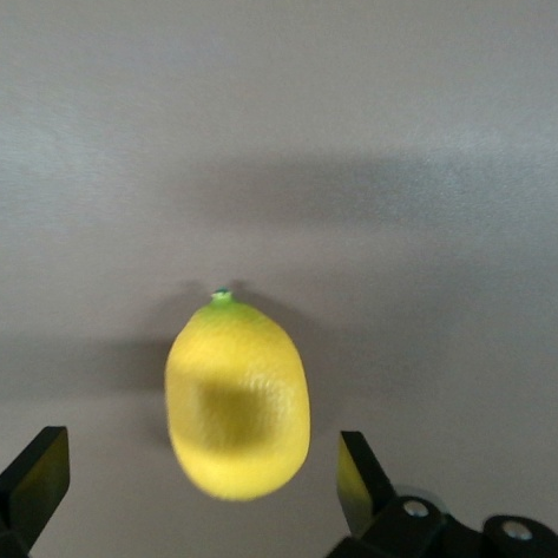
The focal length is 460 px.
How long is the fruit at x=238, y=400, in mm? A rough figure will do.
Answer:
91 millimetres
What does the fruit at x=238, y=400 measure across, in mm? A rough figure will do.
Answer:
61 millimetres
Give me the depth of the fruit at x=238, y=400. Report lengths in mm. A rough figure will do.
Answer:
182 millimetres
